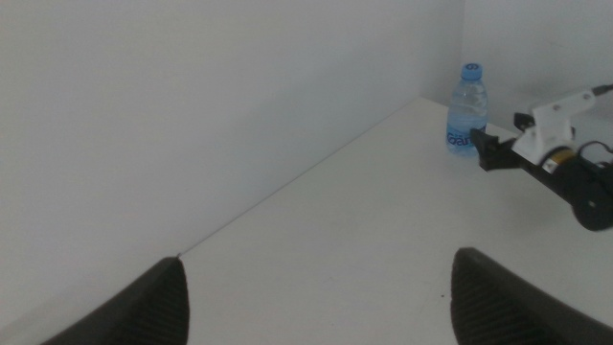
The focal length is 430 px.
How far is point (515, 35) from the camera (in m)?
0.85
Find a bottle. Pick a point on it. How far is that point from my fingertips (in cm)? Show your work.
Where the fingertips would meet: pixel (324, 278), depth ≈ 11.9 cm
Bottle: pixel (467, 108), depth ≈ 71.4 cm
Ahead = object depth − fingertip depth = 71.4 − 11.9 = 59.5 cm
Right of the fingertips ≈ 25.4 cm
Down from the fingertips ≈ -13.7 cm
Straight-line distance = √(ahead² + right² + down²) = √(59.5² + 25.4² + (-13.7)²) = 66.1 cm
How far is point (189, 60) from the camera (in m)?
0.56
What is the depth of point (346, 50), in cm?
72.7
